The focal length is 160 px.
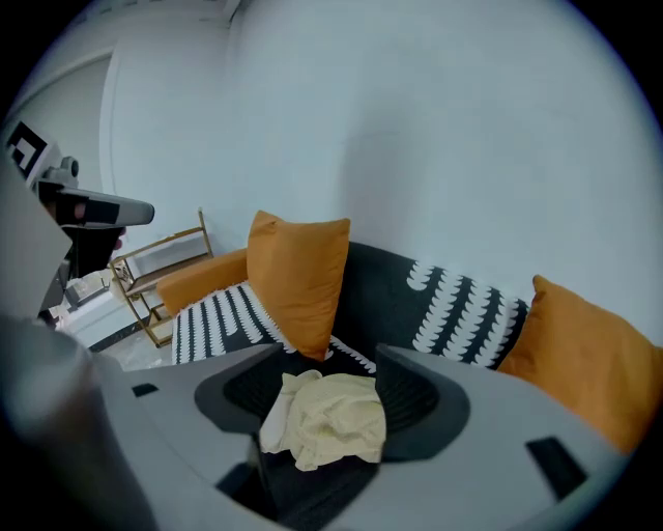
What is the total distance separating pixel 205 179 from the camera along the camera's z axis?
1.00 metres

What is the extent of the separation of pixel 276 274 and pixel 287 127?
1.923 feet

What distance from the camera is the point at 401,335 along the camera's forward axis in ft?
1.13

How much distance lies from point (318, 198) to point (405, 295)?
399 mm

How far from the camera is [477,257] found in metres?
0.27

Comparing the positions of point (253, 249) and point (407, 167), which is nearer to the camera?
point (407, 167)

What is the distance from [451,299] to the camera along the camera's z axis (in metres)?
0.29

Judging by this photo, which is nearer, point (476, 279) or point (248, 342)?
point (476, 279)

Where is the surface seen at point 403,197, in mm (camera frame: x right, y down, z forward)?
(174, -169, 349)

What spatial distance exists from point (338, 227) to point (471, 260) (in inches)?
12.19

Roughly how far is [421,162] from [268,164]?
0.62 metres

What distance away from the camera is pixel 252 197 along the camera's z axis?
0.73 meters

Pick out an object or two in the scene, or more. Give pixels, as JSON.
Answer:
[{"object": "cloth", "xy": [325, 415]}]

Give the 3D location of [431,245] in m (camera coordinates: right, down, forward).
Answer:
(0.233, -0.049, 0.332)

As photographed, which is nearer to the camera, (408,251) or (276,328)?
(408,251)

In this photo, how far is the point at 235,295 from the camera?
63.1 centimetres

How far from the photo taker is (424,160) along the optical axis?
0.30 meters

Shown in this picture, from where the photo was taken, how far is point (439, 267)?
32.8cm
